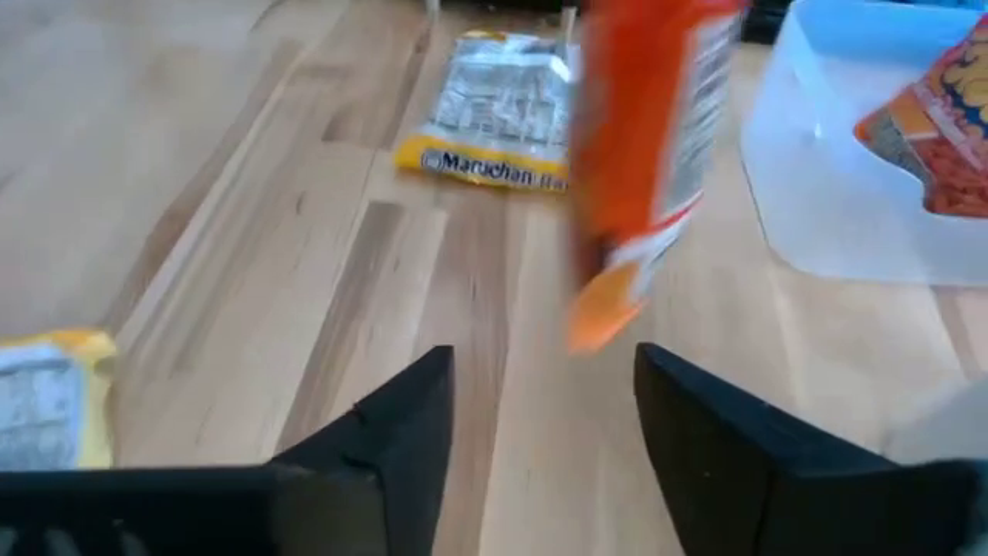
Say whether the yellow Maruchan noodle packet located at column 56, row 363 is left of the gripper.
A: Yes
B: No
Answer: A
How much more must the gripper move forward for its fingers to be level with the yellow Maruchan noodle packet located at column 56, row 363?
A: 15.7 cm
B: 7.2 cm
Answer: B
